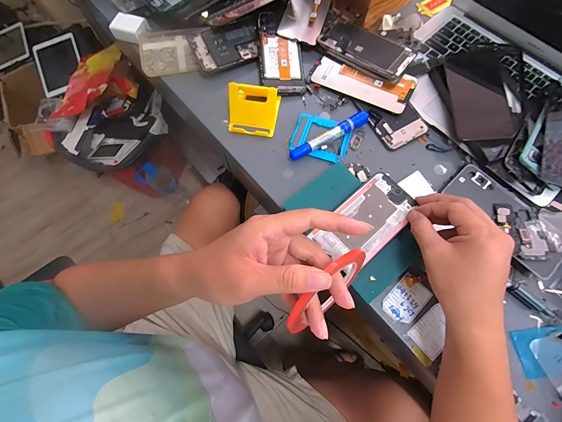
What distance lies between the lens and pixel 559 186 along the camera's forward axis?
37.1 centimetres

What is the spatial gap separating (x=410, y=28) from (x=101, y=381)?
622 mm

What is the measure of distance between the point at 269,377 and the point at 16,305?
45.1 cm

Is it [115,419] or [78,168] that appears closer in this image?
[115,419]

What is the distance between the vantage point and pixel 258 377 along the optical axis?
56.3 centimetres

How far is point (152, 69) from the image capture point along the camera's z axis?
0.454m

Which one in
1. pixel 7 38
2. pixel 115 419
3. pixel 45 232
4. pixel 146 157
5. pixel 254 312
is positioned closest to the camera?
pixel 115 419

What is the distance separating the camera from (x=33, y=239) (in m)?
1.121

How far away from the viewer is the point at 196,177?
1173 mm

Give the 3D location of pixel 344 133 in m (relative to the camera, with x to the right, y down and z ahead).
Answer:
(0.095, -0.116, 0.403)

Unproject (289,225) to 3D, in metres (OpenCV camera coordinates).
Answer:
(0.008, 0.012, 0.235)

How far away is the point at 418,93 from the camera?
0.429m

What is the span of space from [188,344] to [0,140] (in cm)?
154.7

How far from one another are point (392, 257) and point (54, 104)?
41.72 inches

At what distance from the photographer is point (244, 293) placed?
22.2cm

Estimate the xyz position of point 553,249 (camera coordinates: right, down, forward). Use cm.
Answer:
(34.4, 4.9, 34.2)

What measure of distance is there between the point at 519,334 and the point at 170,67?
0.629m

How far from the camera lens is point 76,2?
0.925 m

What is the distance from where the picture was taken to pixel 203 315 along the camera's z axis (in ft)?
1.821

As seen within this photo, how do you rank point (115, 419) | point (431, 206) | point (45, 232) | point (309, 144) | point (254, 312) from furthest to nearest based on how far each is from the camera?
point (45, 232) > point (254, 312) > point (309, 144) > point (431, 206) > point (115, 419)

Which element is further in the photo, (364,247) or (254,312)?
(254,312)

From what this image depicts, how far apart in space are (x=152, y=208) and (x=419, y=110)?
1.076 meters

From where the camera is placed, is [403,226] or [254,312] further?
[254,312]
